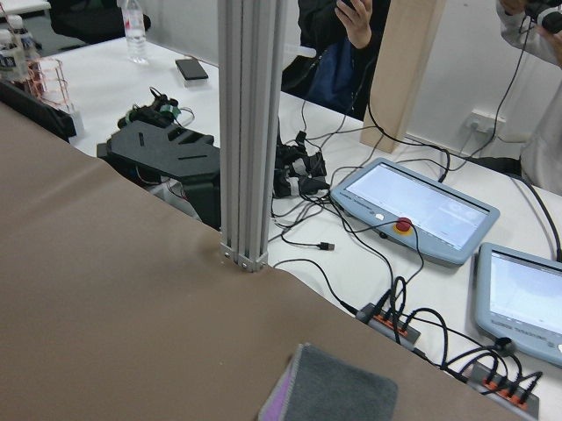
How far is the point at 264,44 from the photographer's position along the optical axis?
1.232ft

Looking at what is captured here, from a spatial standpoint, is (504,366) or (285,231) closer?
(504,366)

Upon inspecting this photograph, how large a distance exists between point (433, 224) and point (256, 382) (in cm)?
49.9

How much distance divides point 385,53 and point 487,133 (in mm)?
1493

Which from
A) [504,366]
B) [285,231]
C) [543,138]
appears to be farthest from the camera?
[543,138]

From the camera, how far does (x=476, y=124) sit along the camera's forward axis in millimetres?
2153

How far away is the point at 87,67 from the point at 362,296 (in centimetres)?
118.4

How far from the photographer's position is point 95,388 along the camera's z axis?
44.0 cm

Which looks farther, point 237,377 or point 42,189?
point 42,189

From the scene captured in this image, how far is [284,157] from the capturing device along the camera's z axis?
916 mm

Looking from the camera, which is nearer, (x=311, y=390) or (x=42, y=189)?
(x=311, y=390)

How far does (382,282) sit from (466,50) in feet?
5.76

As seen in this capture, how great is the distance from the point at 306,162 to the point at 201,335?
503 millimetres

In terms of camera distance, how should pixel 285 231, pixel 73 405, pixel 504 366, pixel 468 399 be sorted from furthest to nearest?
pixel 285 231 > pixel 504 366 > pixel 468 399 > pixel 73 405

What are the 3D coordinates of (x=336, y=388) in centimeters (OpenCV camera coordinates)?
(6.0, 19.9, 44.9)

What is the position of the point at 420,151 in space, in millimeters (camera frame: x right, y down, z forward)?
(363, -152, 1066)

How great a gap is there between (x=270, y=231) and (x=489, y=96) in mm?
1769

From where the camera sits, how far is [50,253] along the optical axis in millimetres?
581

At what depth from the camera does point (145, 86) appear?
1.25 m

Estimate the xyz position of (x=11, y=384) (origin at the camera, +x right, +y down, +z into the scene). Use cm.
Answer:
(-29.2, 19.0, 43.5)

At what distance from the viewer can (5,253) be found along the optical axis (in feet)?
1.88

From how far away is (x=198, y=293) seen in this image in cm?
54.5

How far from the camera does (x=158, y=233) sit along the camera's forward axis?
62.4 cm
